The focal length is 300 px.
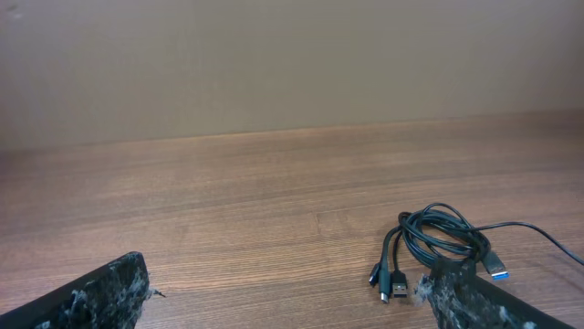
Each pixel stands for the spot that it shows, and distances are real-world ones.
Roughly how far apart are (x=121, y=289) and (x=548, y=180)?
21.89 inches

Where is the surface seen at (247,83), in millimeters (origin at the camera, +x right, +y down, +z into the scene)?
(-87, -158, 574)

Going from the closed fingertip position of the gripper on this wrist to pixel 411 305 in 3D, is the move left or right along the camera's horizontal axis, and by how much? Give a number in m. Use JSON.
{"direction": "right", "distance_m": 0.110}

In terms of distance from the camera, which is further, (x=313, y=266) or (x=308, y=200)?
(x=308, y=200)

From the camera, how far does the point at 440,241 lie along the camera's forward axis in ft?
1.000

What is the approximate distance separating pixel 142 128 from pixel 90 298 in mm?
593

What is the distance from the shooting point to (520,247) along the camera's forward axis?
0.325 m

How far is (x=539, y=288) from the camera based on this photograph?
28.0 cm

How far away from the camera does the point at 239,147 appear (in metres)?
0.556

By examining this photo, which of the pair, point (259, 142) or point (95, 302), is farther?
point (259, 142)

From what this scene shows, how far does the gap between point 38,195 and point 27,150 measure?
0.208 meters

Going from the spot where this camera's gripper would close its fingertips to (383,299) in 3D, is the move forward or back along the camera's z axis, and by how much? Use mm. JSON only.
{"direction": "forward", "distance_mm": 174}

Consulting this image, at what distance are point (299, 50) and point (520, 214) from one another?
432 millimetres

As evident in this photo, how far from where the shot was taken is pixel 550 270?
29.8cm

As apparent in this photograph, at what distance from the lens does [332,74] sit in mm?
586

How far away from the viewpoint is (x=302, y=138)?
0.585 metres

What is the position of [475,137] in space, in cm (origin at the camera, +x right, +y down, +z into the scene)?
(35.4, -5.4, 56.8)

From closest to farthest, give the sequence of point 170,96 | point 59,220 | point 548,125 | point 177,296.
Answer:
point 177,296 → point 59,220 → point 170,96 → point 548,125

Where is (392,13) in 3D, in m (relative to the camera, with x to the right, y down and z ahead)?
(0.184, -0.279, 0.540)

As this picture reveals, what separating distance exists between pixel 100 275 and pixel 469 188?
462mm

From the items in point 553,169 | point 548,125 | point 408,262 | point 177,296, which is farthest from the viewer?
point 548,125

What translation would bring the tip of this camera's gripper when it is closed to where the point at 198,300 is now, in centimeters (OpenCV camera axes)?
(-8.8, 9.4, 18.3)

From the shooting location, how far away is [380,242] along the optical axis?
33.7cm

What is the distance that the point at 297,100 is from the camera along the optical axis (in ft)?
1.980

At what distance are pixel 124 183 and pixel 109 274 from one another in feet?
1.450

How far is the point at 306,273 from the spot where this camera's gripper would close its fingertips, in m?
0.222
